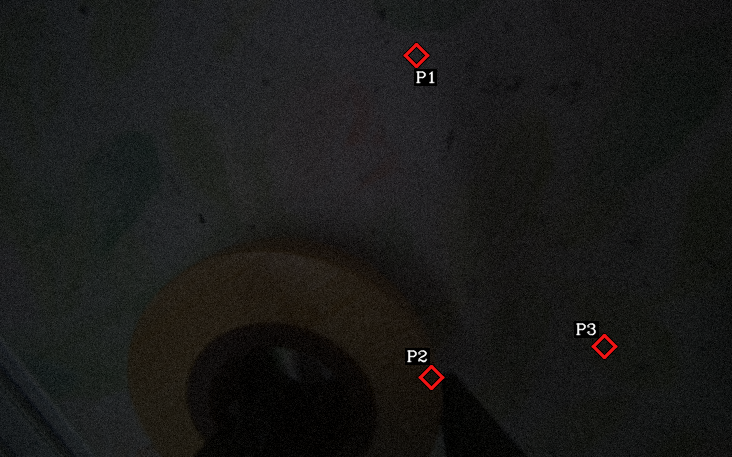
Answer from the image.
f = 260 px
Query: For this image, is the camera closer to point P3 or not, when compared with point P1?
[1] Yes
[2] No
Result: [2] No
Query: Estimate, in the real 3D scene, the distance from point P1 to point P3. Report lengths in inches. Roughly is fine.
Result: 5 in
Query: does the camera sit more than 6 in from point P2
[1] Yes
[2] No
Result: [2] No
